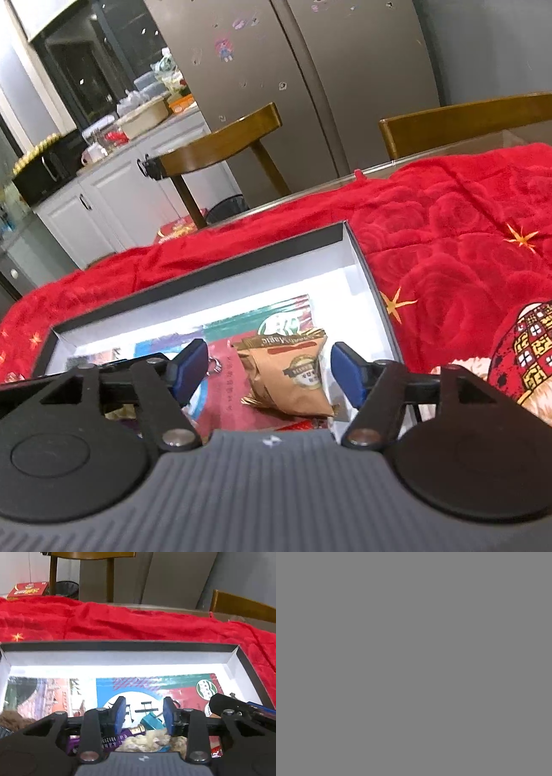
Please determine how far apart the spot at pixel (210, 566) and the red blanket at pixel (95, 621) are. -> 123.9 centimetres
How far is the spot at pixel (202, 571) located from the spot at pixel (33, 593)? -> 130.2 centimetres
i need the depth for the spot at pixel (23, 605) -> 27.0 centimetres
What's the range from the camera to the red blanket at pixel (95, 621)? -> 27.8 centimetres
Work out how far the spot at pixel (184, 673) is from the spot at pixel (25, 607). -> 27.8 centimetres
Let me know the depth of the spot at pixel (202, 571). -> 117.9 centimetres
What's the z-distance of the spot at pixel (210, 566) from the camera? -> 115.4 centimetres
